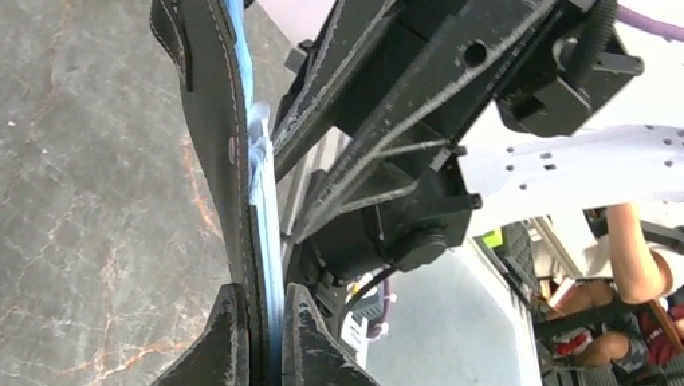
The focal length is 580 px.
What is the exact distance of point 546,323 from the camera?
368.8 cm

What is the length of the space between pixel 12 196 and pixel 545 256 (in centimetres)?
132.3

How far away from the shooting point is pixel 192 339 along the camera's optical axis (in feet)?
1.21

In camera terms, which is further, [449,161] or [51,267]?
[449,161]

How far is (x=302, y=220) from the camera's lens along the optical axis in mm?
180

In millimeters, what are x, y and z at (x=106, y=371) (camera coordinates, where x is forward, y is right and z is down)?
(304, -131, 100)

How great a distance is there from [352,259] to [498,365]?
0.42 meters

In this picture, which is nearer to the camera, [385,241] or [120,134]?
[120,134]

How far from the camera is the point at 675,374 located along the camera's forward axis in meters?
3.77

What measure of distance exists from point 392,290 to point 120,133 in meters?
0.35

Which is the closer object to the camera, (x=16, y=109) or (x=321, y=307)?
(x=16, y=109)

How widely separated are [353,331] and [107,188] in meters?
0.27

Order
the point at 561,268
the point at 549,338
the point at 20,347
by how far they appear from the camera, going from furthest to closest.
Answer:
the point at 549,338, the point at 561,268, the point at 20,347

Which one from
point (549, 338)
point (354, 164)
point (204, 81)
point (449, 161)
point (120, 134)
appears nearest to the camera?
point (204, 81)

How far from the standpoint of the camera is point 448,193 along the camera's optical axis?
45.9cm

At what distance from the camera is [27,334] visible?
0.28 m

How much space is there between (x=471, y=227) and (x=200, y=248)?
21.3cm

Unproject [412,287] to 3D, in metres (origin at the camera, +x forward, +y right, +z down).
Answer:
(0.684, 0.080, 0.111)

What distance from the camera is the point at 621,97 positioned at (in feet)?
1.22

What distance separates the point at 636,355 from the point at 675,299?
401 millimetres

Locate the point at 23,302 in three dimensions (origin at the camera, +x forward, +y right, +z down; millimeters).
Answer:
(280, -165, 56)

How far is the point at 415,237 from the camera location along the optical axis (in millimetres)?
458

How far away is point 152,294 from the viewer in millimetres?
355
